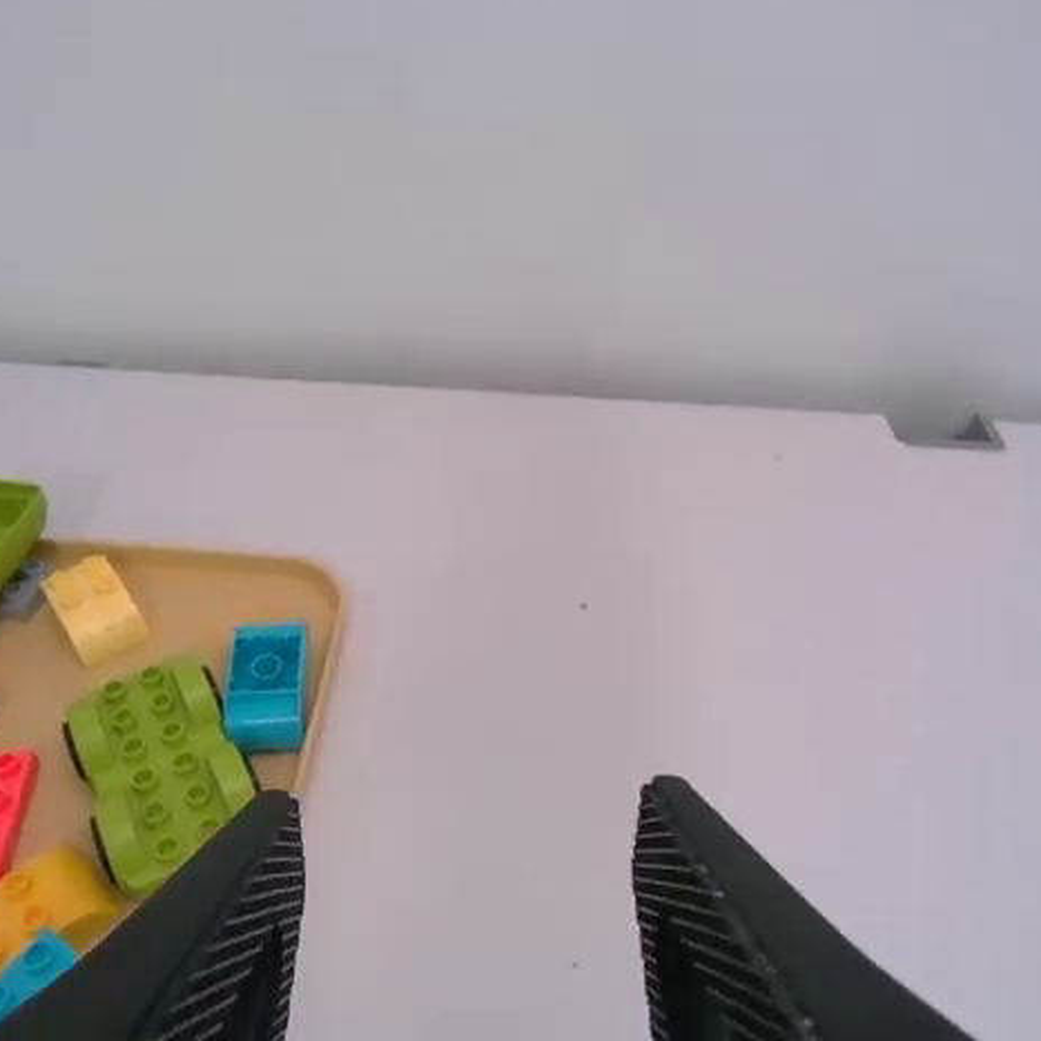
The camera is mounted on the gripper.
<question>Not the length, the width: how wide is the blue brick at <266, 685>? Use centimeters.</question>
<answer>3.3 centimeters</answer>
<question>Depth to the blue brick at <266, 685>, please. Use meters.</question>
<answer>0.369 meters</answer>
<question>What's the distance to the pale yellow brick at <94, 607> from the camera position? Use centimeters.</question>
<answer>40.2 centimeters</answer>
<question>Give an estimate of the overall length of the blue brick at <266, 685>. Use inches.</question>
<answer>2.2 inches</answer>
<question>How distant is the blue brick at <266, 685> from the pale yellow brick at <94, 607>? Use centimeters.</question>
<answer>9.8 centimeters</answer>
